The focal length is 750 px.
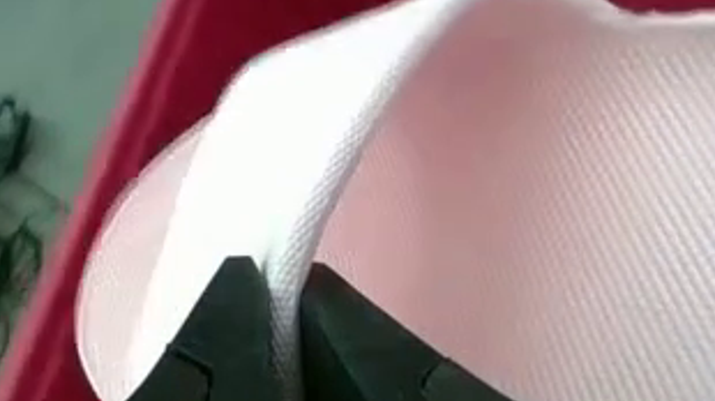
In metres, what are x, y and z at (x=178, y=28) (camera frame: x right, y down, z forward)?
(-0.083, -0.080, 0.337)

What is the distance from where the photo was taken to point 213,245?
0.375 ft

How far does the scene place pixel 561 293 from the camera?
15.6 cm

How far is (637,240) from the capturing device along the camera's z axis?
0.154m

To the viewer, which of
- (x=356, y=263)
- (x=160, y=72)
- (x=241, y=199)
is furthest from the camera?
(x=160, y=72)

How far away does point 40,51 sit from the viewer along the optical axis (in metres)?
2.875

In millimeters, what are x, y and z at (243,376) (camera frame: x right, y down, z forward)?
(-11, 17, 70)

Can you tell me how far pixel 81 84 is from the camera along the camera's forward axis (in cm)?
255.9

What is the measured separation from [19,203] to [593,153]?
256.2 cm

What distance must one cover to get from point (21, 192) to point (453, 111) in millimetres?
2577

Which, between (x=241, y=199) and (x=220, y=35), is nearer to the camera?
(x=241, y=199)

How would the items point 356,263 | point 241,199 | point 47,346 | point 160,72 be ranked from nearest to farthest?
point 241,199 → point 356,263 → point 47,346 → point 160,72

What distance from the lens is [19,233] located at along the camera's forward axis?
2.318m

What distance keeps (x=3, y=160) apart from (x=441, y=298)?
109.97 inches

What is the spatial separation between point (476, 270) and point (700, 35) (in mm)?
63

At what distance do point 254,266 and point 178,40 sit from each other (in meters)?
0.260

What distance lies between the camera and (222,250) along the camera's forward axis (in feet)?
0.365

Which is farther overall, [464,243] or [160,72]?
[160,72]

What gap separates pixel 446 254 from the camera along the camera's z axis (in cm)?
15.8

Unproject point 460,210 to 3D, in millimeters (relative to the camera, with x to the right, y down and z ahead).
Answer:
(20, 2, 159)

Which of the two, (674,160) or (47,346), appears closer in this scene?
(674,160)

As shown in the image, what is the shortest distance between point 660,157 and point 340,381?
101 mm

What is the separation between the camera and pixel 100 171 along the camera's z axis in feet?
0.989
